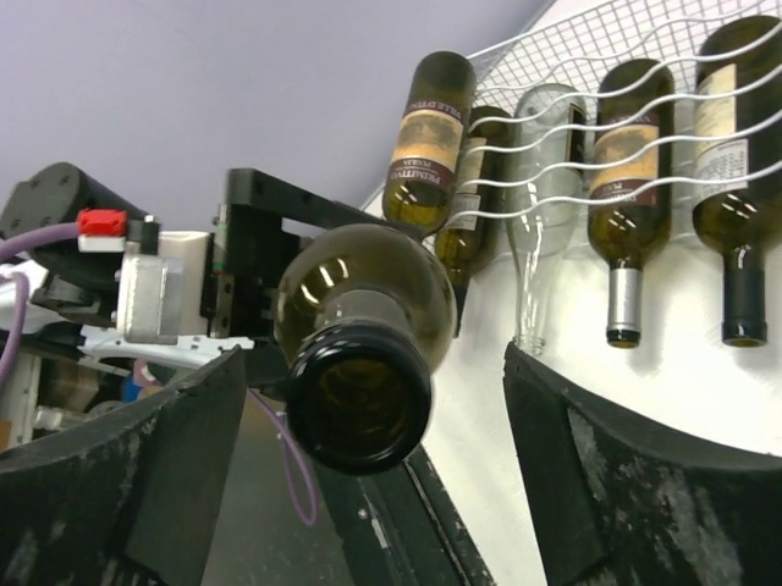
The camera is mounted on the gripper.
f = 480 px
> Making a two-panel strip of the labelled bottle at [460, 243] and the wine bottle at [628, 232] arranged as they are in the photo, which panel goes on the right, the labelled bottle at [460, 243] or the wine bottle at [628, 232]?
The wine bottle.
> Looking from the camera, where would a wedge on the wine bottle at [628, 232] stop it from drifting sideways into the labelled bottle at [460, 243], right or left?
Left.
